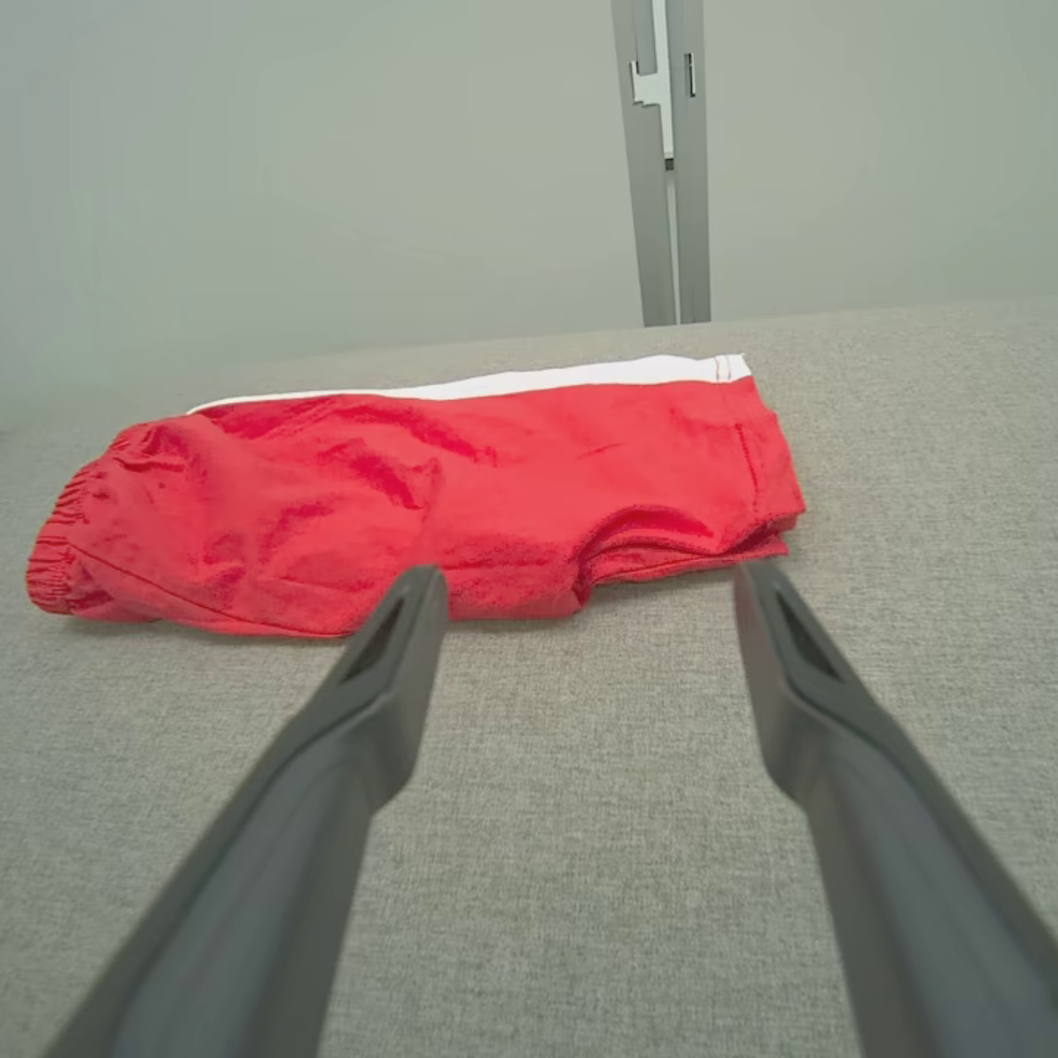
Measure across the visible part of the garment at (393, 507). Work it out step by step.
Actual size ≈ 30.7 cm
Endpoints: (37, 543), (791, 468)
Size in the image = √((791 − 37)² + (543 − 468)²) = 758 px
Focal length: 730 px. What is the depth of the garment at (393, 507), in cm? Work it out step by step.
Distance from the camera = focal length × actual size ÷ size in the image = 730 × 30.7 ÷ 758 = 29.6 cm
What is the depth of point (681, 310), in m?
0.803
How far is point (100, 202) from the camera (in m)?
0.818
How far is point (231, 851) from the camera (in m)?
0.064
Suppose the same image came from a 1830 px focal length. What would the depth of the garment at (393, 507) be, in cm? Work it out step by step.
Distance from the camera = focal length × actual size ÷ size in the image = 1830 × 30.7 ÷ 758 = 74.1 cm
